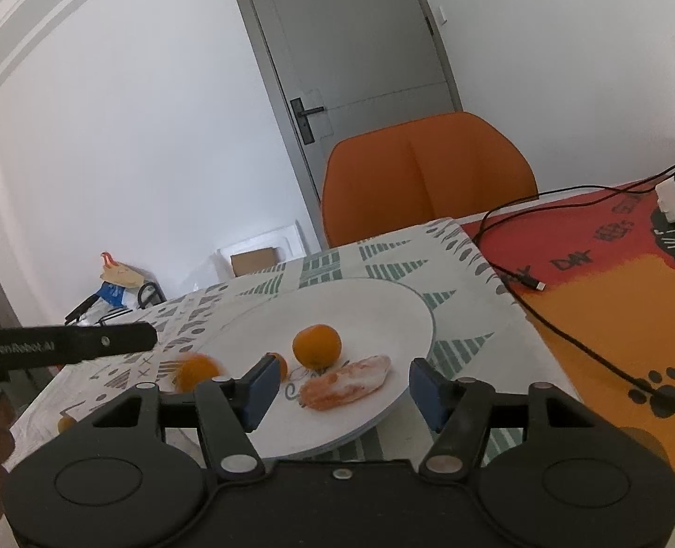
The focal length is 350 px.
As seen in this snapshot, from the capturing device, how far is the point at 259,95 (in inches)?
60.33

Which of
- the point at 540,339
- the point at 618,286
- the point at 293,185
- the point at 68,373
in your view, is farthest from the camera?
the point at 293,185

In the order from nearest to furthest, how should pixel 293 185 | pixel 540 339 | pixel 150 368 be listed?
pixel 540 339, pixel 150 368, pixel 293 185

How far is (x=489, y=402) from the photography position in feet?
0.251

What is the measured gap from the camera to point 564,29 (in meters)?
0.575

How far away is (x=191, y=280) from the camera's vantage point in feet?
5.662

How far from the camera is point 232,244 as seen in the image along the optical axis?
6.003ft

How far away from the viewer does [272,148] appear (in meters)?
1.637

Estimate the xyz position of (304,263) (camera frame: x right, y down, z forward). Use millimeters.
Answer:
(-50, -16, 531)

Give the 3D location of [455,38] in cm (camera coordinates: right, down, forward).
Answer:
(52.1, -106.0, 124.6)

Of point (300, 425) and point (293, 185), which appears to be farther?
point (293, 185)

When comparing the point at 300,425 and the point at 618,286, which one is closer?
the point at 300,425

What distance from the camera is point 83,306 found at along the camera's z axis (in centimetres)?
176.7

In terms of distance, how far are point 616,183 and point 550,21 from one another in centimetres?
46.5

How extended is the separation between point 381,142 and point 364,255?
0.408 metres

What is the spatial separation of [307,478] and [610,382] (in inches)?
8.61

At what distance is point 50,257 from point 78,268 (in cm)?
29.6

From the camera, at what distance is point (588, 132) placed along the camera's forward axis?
69.2cm

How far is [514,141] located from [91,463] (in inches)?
56.16

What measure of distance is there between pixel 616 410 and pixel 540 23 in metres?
1.009

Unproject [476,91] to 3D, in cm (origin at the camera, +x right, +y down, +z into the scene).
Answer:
(60.5, -80.4, 130.4)

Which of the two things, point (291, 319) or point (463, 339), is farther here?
point (291, 319)

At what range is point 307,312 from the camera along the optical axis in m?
0.333
